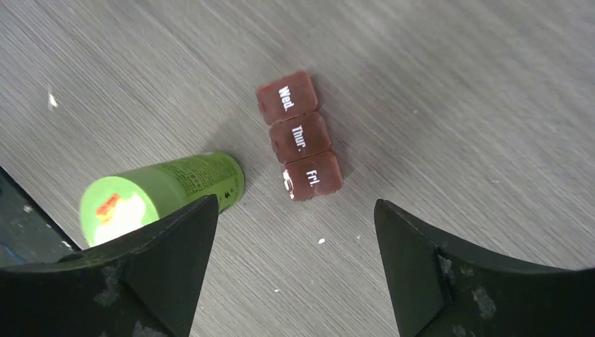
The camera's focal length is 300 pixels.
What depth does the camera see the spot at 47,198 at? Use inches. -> 12
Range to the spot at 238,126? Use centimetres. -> 24
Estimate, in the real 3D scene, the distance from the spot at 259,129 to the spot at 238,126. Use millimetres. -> 18
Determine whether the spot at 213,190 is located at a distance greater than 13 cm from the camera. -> Yes
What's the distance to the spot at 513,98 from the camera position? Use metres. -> 0.20
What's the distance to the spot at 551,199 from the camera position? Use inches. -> 8
